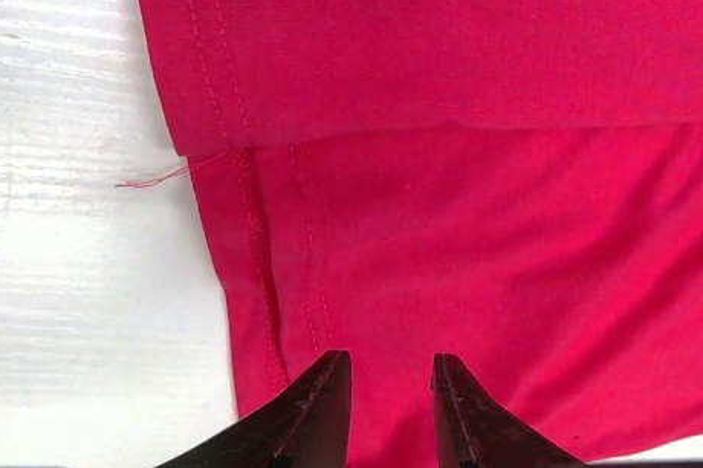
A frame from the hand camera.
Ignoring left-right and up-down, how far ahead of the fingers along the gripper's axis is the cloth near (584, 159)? 9.5 cm
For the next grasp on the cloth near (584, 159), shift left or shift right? right
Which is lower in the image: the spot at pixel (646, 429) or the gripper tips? the spot at pixel (646, 429)
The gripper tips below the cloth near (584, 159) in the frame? yes
